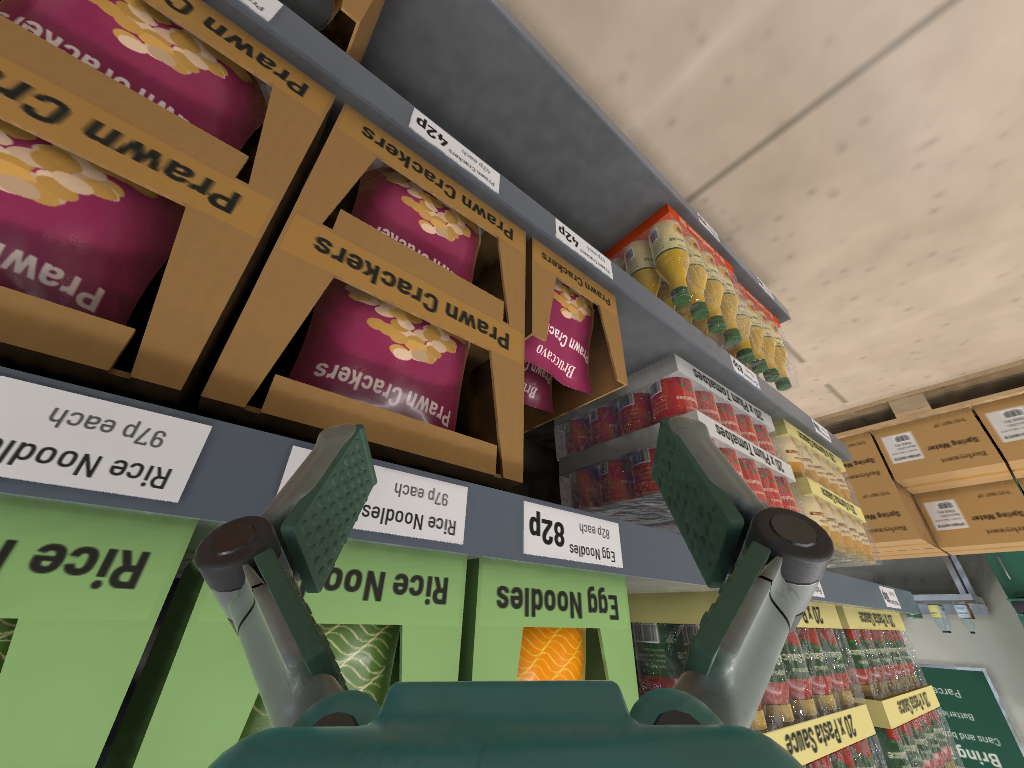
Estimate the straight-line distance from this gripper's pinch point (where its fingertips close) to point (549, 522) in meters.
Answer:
0.19

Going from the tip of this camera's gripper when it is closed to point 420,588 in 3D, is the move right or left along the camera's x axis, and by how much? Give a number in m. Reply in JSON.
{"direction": "left", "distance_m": 0.055}

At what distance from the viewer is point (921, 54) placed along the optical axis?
0.86m

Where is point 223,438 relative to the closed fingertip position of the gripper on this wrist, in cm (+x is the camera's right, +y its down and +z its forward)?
(-14.0, 0.4, 5.6)

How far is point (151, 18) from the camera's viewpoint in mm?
284

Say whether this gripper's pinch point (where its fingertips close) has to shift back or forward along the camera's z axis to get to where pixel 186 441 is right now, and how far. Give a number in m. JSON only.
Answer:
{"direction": "forward", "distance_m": 0.045}

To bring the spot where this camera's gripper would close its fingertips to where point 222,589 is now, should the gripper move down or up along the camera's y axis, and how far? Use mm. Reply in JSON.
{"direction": "down", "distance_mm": 21}

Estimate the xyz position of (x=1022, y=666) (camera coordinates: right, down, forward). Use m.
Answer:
(3.818, 2.113, 2.944)

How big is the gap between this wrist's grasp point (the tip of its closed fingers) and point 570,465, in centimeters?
68.4

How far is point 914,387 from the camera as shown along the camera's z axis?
6.702 ft

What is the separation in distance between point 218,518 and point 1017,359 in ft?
9.71

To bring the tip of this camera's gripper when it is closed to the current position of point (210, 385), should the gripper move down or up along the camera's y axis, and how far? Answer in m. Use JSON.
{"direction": "up", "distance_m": 0.021}

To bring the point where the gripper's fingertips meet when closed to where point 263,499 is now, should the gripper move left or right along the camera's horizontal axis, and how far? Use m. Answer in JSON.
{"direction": "left", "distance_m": 0.121}

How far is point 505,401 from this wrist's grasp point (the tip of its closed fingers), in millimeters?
211

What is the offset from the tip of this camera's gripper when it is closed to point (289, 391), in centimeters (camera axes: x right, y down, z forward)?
(-13.2, -1.8, 9.9)

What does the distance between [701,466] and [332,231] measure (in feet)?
0.99

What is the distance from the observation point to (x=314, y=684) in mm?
67

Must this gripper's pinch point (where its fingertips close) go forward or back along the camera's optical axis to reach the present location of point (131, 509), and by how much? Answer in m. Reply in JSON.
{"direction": "forward", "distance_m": 0.027}

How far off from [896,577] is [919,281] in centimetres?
367.7

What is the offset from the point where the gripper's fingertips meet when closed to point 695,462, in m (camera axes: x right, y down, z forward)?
(0.050, -0.001, -0.028)
